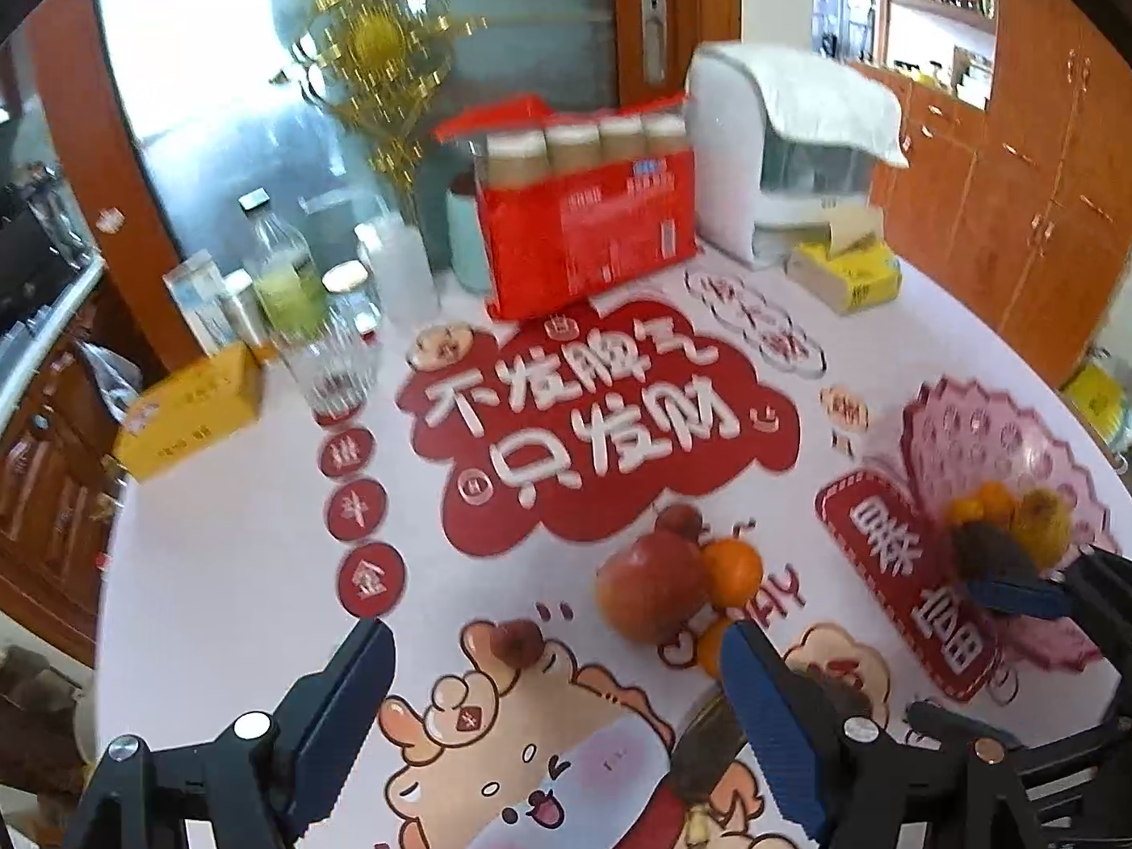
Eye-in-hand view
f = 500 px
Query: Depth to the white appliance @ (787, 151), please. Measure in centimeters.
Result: The white appliance @ (787, 151) appears at a camera distance of 42.2 centimeters.
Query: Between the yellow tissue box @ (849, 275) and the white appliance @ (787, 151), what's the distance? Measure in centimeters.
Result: The yellow tissue box @ (849, 275) and the white appliance @ (787, 151) are 16.3 centimeters apart.
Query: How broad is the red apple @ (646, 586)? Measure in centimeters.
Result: For the red apple @ (646, 586), the width is 6.8 centimeters.
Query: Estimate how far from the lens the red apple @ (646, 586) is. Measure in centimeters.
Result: Relative to the camera, the red apple @ (646, 586) sits at a depth of 25.9 centimeters.
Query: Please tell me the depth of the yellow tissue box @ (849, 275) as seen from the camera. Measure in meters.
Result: The distance between the lens and the yellow tissue box @ (849, 275) is 0.460 meters.
